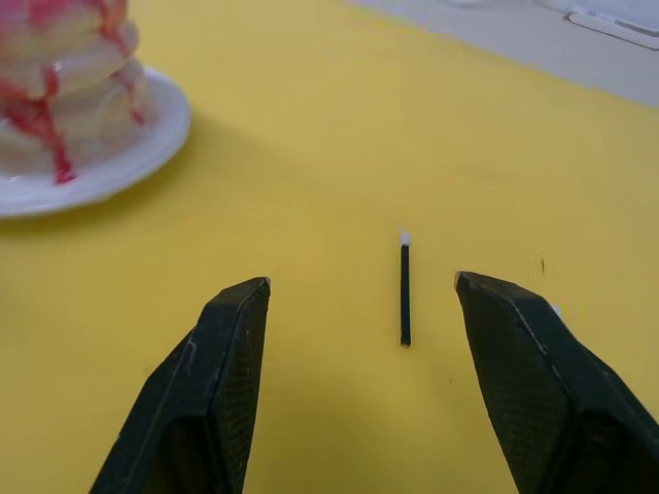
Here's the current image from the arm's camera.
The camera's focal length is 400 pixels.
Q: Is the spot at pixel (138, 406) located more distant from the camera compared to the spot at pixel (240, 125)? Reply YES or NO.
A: NO
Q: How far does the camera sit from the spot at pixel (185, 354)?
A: 6.7 cm
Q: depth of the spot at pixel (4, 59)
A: 12.4 cm
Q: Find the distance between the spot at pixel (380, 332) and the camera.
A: 14.1 cm
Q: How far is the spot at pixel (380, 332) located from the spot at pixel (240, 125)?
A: 13.9 cm
